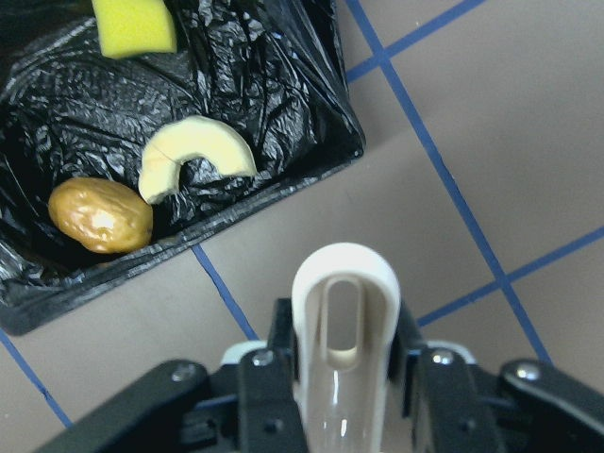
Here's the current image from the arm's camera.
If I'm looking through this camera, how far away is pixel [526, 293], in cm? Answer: Roughly 40.4 cm
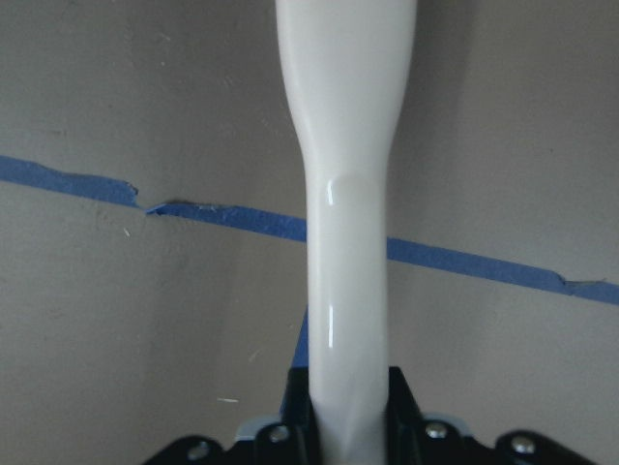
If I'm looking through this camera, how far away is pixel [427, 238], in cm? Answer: Roughly 19.5 cm
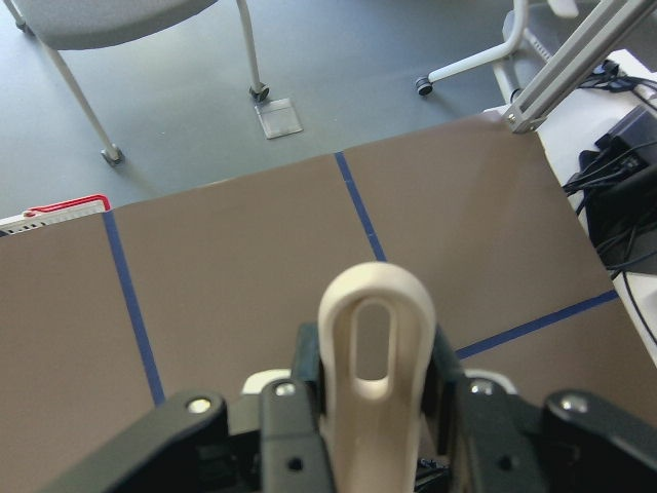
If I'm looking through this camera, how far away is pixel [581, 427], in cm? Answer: Roughly 9.3 cm
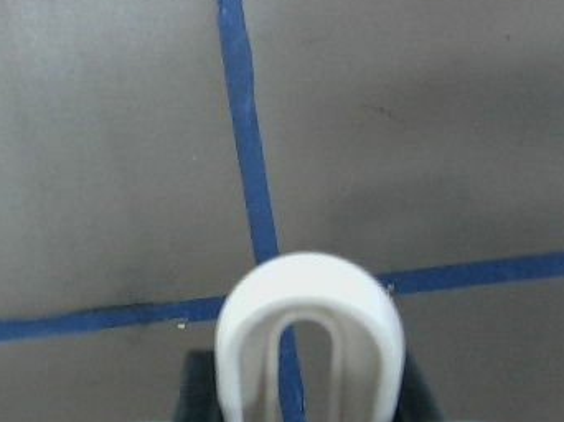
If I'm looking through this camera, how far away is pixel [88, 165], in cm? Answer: Roughly 28.5 cm
